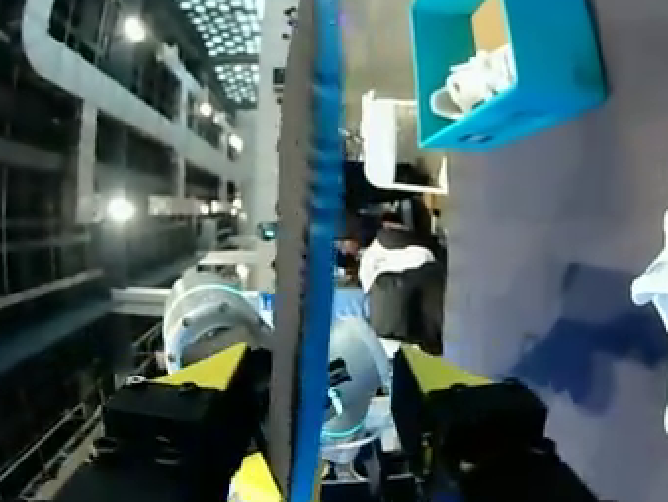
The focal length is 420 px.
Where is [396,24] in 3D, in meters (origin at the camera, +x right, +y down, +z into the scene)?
(0.679, -2.379, 3.906)

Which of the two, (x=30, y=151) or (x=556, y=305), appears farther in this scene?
(x=30, y=151)

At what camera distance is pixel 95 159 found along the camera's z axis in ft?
20.380

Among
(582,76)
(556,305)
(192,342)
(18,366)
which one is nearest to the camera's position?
(192,342)

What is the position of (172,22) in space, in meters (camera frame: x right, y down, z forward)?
(-3.272, -4.509, 6.989)

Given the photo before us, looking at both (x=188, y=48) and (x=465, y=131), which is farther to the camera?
(x=188, y=48)

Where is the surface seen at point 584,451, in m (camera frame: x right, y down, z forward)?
(0.338, 0.287, 0.448)

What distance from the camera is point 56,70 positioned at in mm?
4696

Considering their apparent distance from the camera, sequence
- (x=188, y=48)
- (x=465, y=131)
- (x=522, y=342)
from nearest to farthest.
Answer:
(x=465, y=131), (x=522, y=342), (x=188, y=48)

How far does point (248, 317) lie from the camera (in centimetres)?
32.6

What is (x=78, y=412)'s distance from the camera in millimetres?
5934

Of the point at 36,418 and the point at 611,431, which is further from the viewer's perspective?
the point at 36,418

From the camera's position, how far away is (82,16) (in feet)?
16.307

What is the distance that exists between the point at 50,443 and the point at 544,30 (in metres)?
7.459

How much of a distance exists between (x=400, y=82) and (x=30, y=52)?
486.6 centimetres

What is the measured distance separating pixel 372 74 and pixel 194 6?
4592mm

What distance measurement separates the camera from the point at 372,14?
4754 mm

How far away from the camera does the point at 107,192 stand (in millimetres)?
6759

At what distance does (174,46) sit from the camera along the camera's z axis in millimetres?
7199

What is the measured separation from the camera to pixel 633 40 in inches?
12.98

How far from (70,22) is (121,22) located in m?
1.623

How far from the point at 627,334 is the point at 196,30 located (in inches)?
340.47

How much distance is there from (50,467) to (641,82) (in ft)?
24.967
